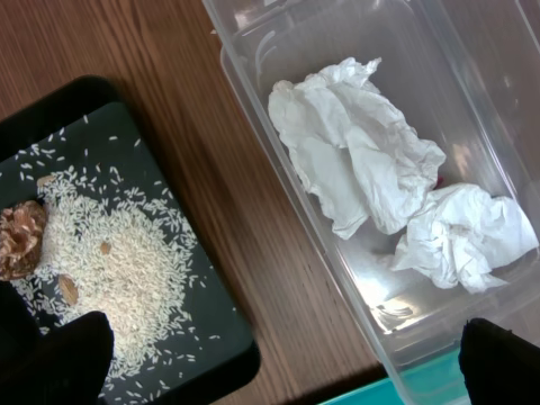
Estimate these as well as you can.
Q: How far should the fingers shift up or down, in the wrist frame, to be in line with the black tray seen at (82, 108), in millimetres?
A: 10 mm up
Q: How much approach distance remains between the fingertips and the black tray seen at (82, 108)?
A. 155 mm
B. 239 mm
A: B.
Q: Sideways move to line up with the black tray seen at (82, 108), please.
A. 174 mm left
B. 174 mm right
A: A.
